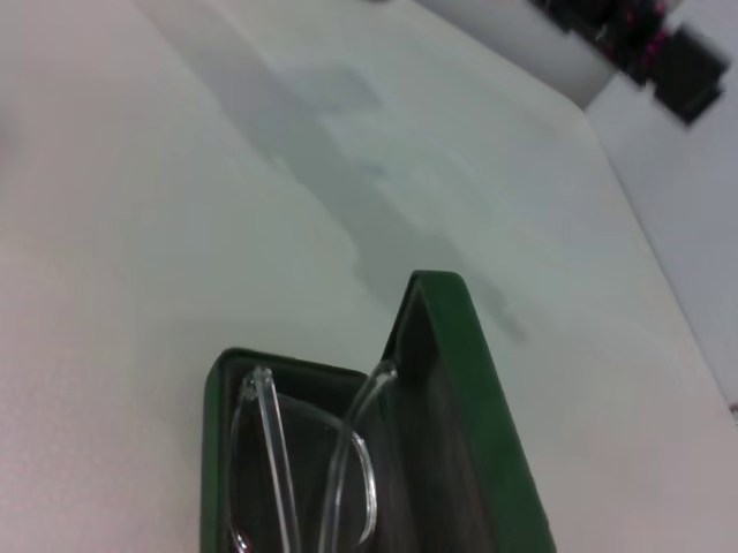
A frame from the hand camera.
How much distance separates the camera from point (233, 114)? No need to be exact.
40 cm.
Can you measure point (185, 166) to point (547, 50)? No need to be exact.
50 cm.
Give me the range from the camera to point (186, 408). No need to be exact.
26 cm.
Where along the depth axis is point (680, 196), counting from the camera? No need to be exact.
61 cm.
